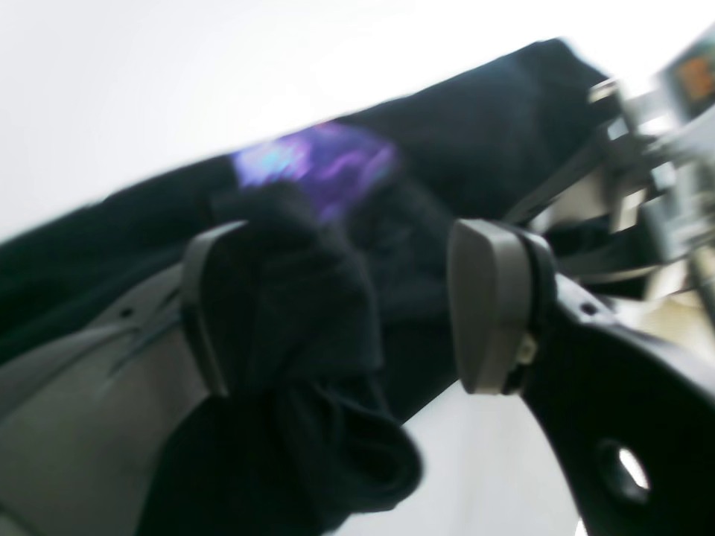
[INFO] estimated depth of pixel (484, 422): 235 millimetres.
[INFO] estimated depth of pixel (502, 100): 268 millimetres.
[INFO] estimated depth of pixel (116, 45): 196 millimetres.
